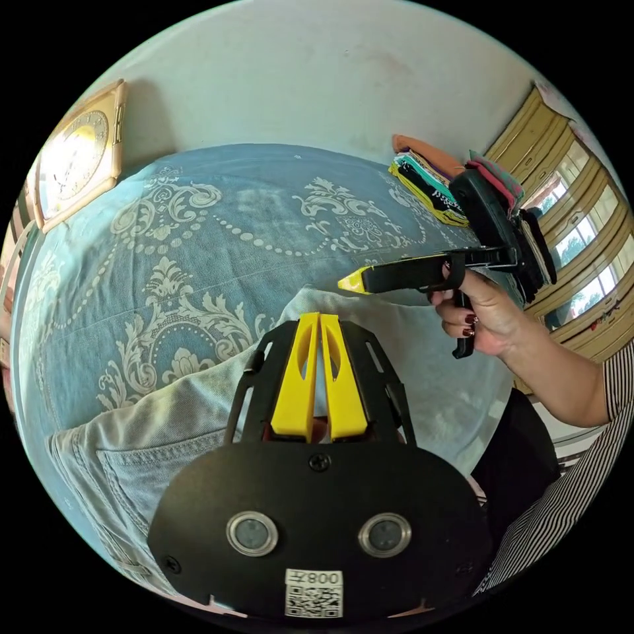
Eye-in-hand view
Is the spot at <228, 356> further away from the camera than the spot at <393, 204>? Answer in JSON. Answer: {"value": false}
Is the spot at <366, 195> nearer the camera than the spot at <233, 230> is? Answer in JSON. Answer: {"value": false}
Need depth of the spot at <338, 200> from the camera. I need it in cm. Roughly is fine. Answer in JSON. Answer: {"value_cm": 43}
